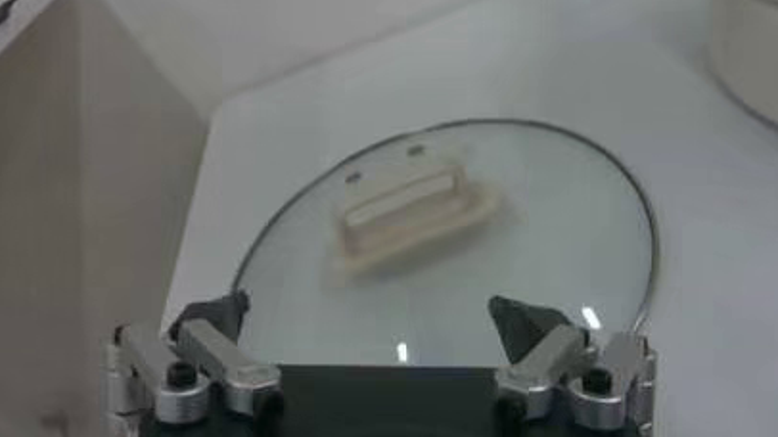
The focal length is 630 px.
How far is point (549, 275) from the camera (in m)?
0.365
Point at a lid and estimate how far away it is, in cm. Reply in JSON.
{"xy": [480, 209], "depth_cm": 38.1}
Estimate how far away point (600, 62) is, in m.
0.512
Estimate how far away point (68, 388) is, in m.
1.009
